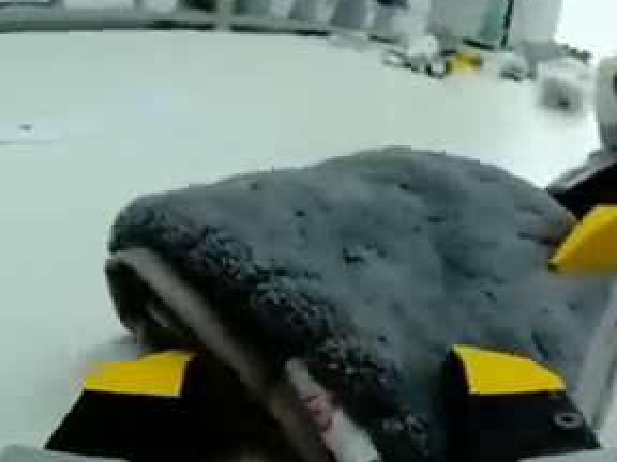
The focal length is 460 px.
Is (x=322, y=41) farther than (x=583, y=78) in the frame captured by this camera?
Yes

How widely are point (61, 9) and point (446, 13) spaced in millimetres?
4811

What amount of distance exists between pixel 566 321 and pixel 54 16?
232.0cm

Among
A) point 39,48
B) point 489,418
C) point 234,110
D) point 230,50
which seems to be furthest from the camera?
point 230,50

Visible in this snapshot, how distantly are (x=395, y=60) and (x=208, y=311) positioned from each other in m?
1.12

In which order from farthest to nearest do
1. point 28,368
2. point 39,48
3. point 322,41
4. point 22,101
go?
1. point 322,41
2. point 39,48
3. point 22,101
4. point 28,368

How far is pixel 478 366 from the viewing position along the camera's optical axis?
0.10 meters

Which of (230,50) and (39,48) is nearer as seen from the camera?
(39,48)

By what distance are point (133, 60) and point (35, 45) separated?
0.21 metres

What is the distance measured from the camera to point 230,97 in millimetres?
521

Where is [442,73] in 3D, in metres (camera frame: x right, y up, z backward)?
(0.333, 0.382, -1.042)

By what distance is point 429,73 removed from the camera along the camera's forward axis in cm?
107.5

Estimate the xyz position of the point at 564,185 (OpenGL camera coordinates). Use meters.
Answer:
(0.165, 0.024, -0.260)

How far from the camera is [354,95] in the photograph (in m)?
0.66

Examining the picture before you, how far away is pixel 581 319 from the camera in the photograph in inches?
6.13

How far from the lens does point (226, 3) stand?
234.3 centimetres

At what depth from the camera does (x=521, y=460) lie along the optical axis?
0.236 feet

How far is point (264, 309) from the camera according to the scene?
0.11 meters

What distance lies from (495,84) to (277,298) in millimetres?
1289

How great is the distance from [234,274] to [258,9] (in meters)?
3.16

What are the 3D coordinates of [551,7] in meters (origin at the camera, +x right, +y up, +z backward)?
(3.016, 2.629, -4.503)

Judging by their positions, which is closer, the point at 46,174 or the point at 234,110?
the point at 46,174

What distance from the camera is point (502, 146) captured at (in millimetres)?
538
